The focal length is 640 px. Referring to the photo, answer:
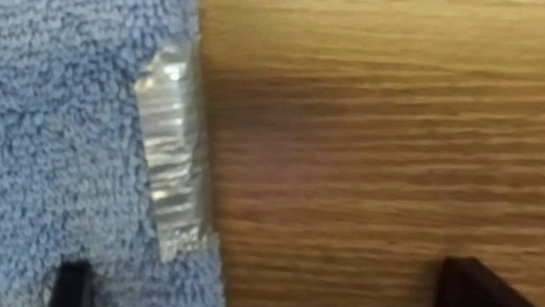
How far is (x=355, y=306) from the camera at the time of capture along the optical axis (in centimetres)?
17.3

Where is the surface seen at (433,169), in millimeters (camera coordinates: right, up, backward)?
(39, -4, -171)

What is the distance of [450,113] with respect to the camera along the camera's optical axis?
0.17m

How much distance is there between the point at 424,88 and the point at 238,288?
6.8 cm

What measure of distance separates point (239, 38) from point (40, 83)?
51mm

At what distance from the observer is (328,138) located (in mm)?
169

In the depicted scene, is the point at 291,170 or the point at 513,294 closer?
the point at 513,294

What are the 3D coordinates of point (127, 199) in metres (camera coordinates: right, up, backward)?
(-0.036, -0.011, -0.157)

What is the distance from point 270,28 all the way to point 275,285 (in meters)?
0.07

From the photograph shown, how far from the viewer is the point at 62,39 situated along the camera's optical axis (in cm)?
15.1

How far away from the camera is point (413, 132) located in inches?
6.72

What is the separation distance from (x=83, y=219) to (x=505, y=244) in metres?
0.11

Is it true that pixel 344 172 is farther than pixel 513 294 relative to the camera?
Yes

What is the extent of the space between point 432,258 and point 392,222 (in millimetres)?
14

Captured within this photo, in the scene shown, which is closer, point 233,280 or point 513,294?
point 513,294

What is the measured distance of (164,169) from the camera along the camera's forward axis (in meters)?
0.16

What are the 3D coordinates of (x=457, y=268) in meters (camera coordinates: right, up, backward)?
(0.043, -0.028, -0.160)

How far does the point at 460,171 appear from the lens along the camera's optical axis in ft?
0.56

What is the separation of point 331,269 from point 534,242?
0.164ft

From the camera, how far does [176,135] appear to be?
15.7 cm

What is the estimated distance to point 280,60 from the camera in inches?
6.58
